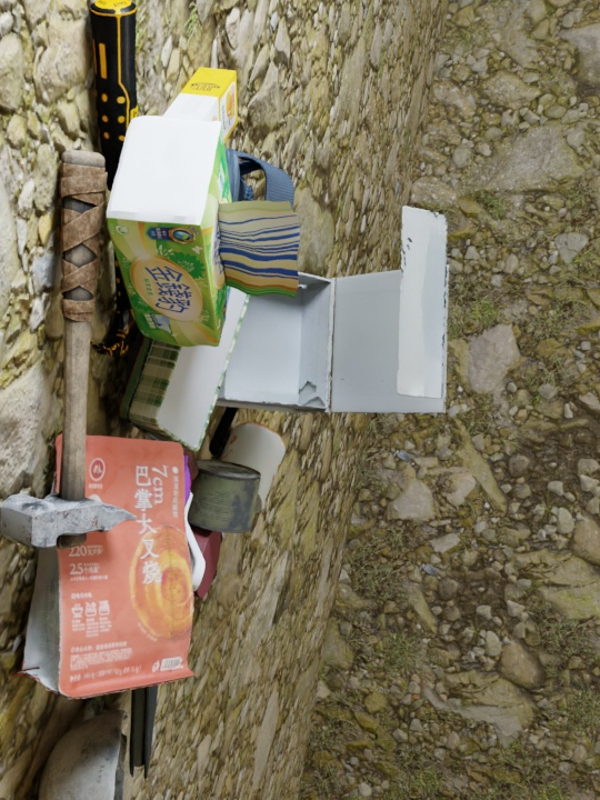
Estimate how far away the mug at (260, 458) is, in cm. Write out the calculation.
Edge pixels: (285, 445), (260, 508)
True size ≈ 9.5 cm
Size in the image = √((285 − 260)² + (508 − 445)²) = 68 px
Focal length ≈ 1020 px
Depth = focal length × true size / size in the image = 1020 × 9.5 / 68 = 142.5 cm
